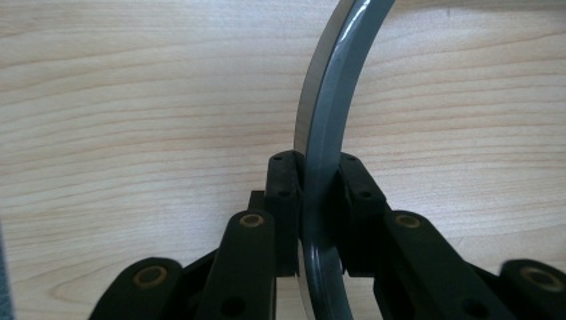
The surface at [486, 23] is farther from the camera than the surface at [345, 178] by 0.072 metres.
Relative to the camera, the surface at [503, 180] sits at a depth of 0.171 metres.
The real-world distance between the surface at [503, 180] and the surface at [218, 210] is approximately 0.168 metres.
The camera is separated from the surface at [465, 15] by 0.158 metres.
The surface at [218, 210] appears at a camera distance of 0.157 metres.
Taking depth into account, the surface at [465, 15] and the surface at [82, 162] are 0.218 metres apart.
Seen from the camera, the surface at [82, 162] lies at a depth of 0.147 metres.
